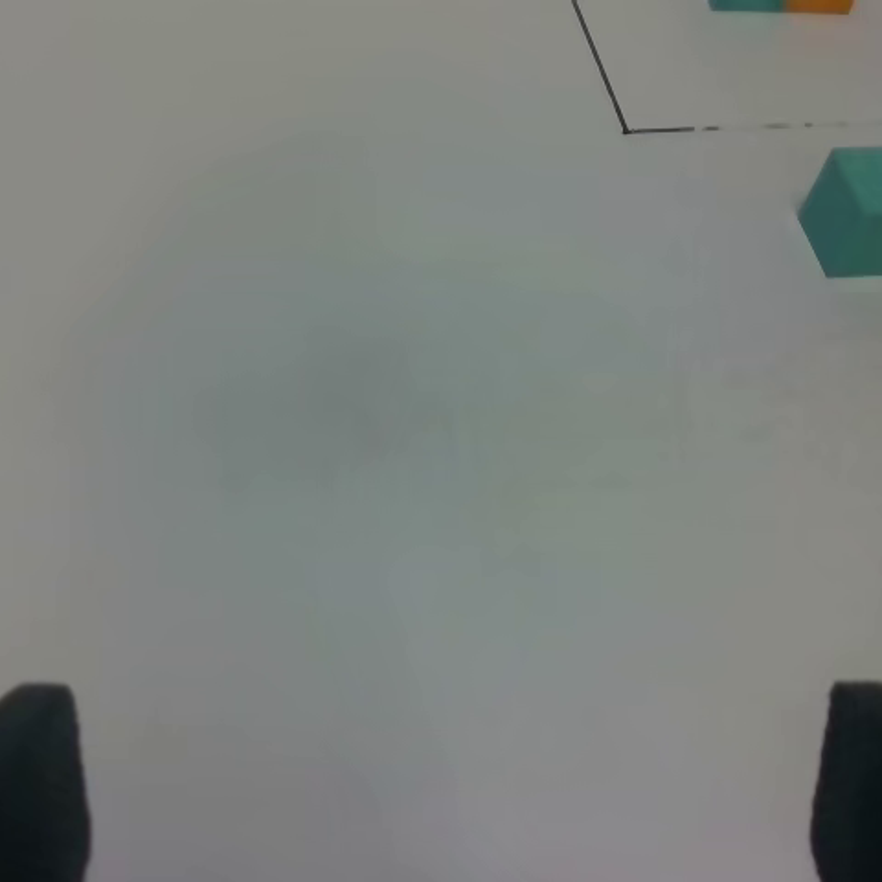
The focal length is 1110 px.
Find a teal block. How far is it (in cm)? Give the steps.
Pixel: (868, 210)
Edge pixels: (871, 147), (877, 274)
Size in pixels = √((877 - 871)² + (274 - 147)²) = 127 px
Physical size ≈ 5.5 cm
Depth = focal length · physical size / size in pixels = 1110 · 5.5 / 127 = 48.1 cm
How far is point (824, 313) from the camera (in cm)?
48.3
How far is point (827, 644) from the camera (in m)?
0.388
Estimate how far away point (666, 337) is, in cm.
46.5
